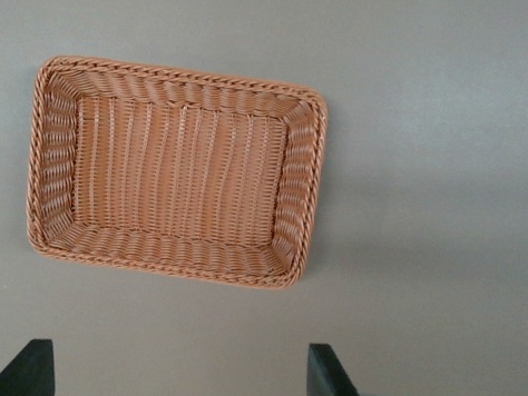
Operator: So if I just push forward from here, do I pass within 3 cm of the brown basket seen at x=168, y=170?
1. Yes
2. No
Robot: 2. No
Operator: tcp to the brown basket along the approach axis, how far
1. 41 cm
2. 123 cm
3. 85 cm
4. 59 cm
Robot: 1. 41 cm
